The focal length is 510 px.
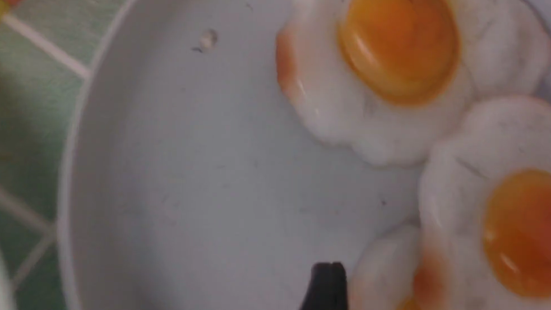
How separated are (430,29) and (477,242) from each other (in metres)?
0.07

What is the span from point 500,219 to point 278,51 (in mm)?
84

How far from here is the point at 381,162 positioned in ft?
0.51

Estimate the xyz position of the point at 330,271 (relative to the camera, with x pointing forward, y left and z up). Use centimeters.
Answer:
(10.7, -1.2, -2.5)

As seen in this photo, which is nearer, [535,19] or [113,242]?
[113,242]

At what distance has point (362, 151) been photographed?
0.15 meters

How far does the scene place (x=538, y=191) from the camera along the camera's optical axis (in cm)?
15.6

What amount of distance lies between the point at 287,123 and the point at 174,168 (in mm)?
35

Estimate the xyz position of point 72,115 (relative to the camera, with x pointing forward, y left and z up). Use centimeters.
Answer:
(14.5, 5.7, 1.1)

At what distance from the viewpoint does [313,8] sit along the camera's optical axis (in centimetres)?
15.3

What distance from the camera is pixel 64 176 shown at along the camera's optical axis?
0.13m

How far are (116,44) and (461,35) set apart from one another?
10.4 centimetres

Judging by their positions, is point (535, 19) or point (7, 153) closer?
point (7, 153)

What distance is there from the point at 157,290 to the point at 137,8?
0.252ft

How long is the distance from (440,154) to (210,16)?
0.266 feet

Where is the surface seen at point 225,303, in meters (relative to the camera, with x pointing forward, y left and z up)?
(0.141, 0.014, -0.042)

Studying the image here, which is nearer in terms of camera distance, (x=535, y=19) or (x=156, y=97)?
(x=156, y=97)

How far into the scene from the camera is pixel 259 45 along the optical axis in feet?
0.50

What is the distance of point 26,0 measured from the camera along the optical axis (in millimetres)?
147

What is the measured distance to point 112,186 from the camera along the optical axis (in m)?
0.14

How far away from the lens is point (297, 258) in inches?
5.76
